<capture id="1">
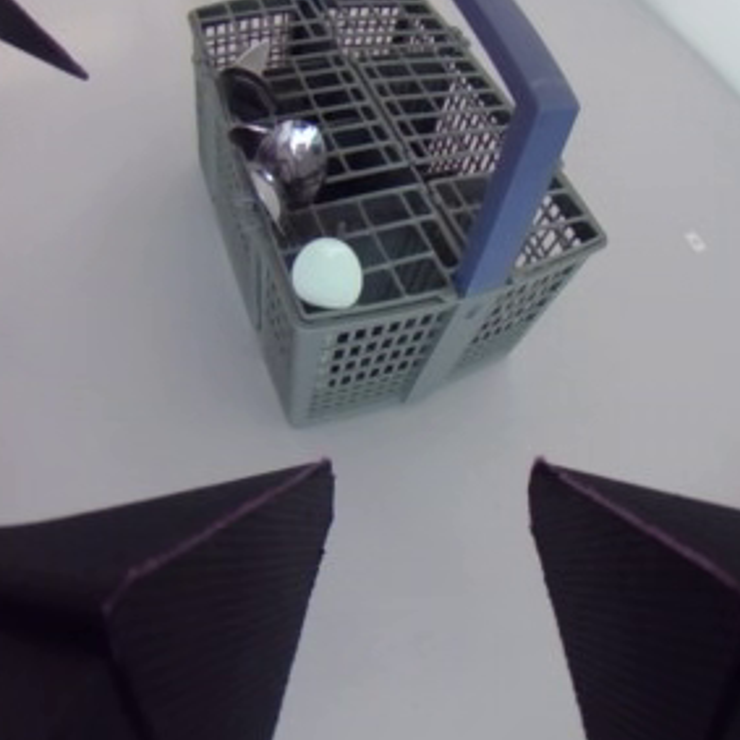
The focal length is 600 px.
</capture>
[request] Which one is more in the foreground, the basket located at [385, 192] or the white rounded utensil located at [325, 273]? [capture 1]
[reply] the white rounded utensil
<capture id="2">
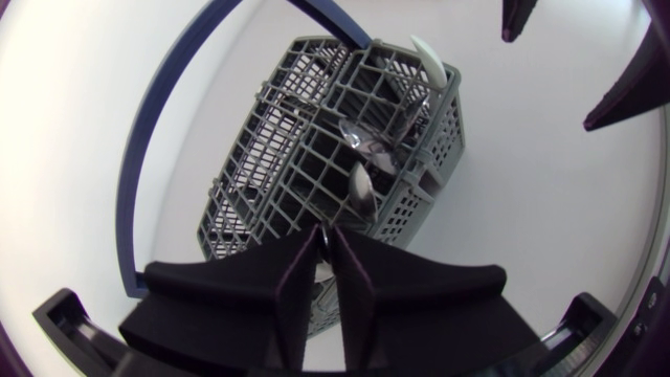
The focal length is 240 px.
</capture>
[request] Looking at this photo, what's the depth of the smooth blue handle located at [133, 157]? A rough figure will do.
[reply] 79 mm
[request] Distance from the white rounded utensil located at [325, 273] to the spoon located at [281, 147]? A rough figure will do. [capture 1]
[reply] 57 mm
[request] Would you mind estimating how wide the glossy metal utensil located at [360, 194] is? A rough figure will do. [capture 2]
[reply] 13 mm
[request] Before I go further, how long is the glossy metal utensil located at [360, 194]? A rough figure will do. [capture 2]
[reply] 26 mm
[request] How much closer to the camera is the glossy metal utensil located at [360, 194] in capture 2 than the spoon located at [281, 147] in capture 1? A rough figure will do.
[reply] 98 mm
